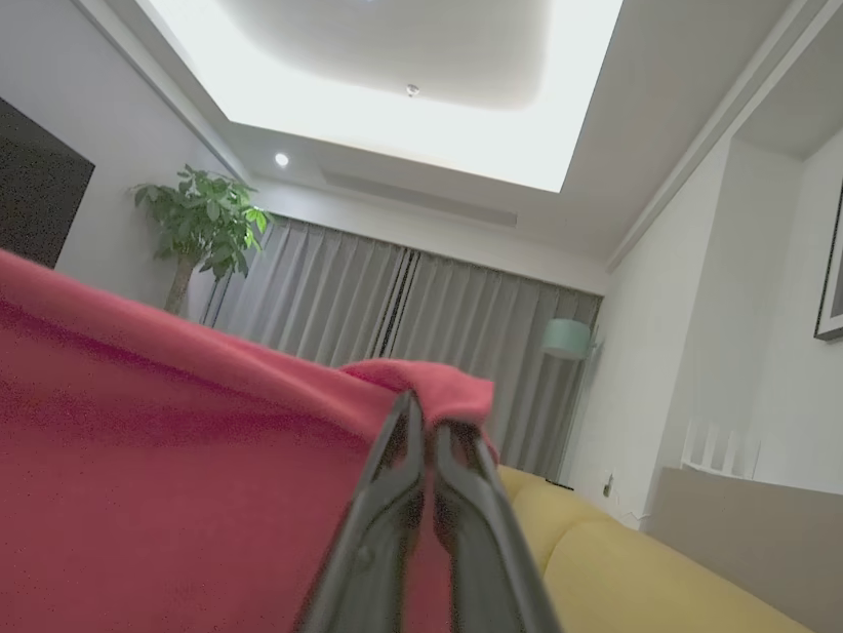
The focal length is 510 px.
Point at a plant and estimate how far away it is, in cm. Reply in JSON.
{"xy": [207, 218], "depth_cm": 312.5}
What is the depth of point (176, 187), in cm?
331.2
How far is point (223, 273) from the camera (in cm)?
329.4
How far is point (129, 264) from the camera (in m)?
3.10
